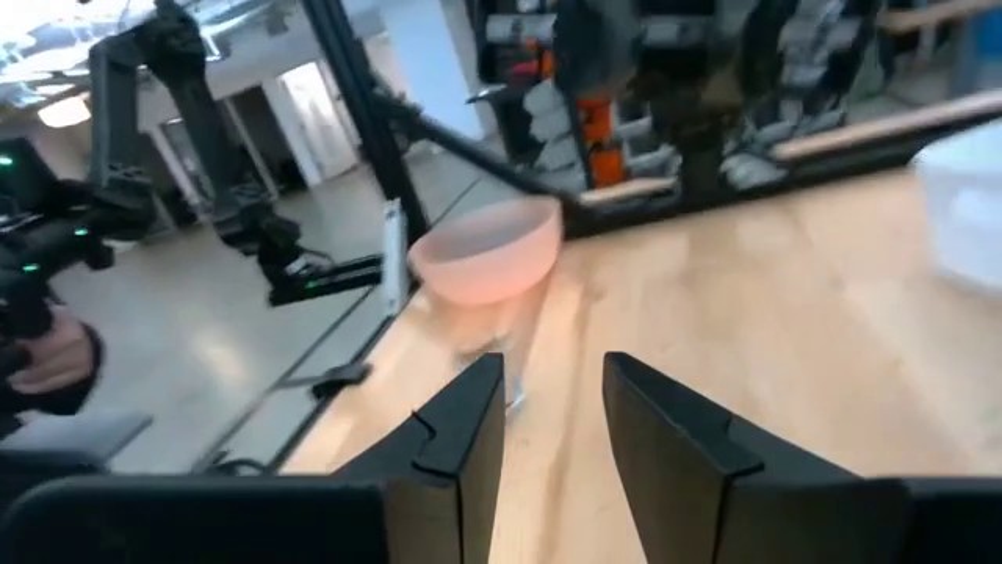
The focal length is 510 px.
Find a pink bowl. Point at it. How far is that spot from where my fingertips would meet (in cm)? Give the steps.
Where the fingertips would meet: pixel (553, 371), depth ≈ 10.9 cm
Pink bowl: pixel (489, 253), depth ≈ 49.2 cm
Ahead = object depth - fingertip depth = 49.2 - 10.9 = 38.3 cm
Right of the fingertips ≈ -2.5 cm
Down from the fingertips ≈ -4.9 cm
Straight-line distance = sqrt(ahead^2 + right^2 + down^2) = sqrt(38.3^2 + (-2.5)^2 + (-4.9)^2) = 38.7 cm
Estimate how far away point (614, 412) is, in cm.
9.6
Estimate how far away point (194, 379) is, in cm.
286.3
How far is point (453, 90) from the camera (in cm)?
484.2
